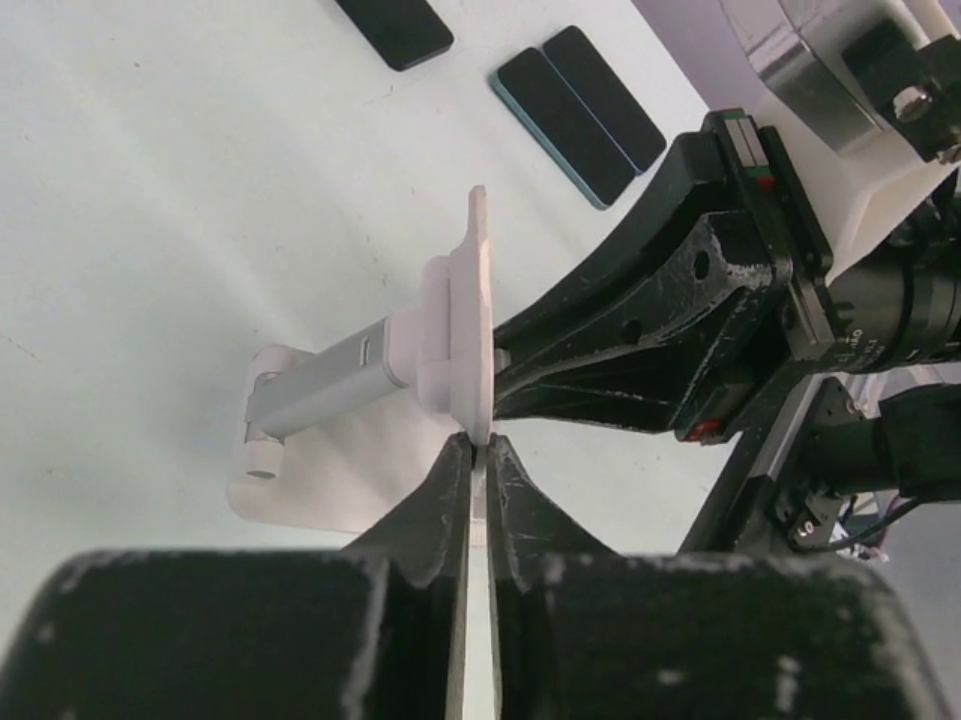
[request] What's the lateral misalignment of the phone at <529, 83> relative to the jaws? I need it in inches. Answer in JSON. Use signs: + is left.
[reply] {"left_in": -1.6}
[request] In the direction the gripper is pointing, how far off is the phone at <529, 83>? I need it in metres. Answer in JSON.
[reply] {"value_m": 0.414}
